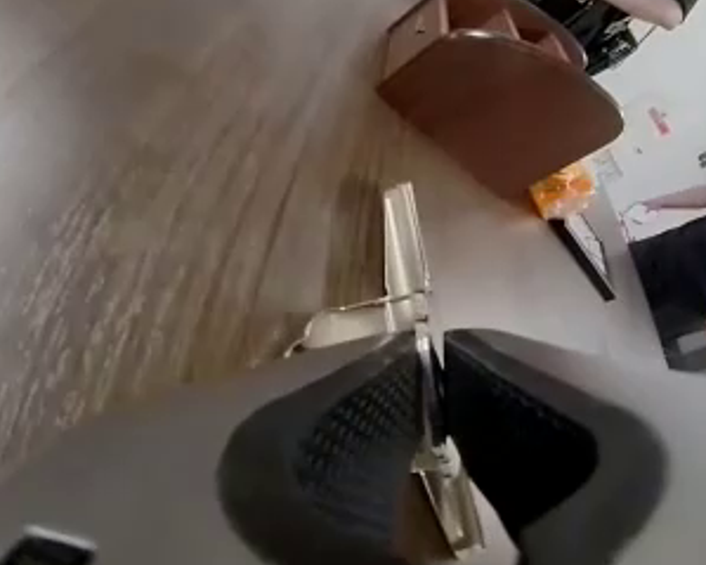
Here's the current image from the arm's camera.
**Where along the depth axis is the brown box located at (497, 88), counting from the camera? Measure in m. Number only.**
0.199

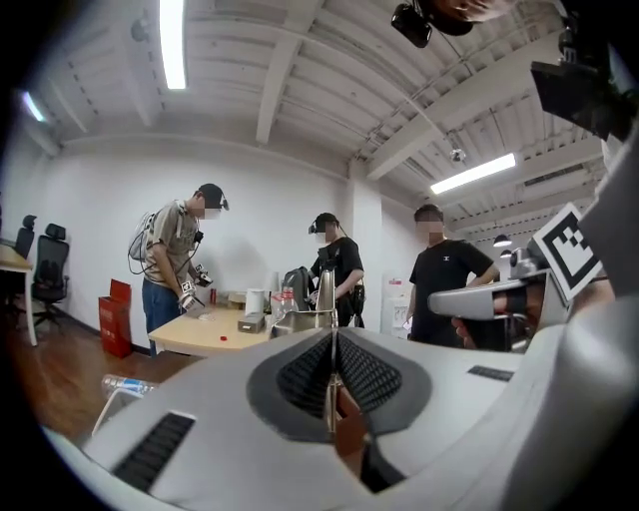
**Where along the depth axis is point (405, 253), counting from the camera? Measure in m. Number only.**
2.555

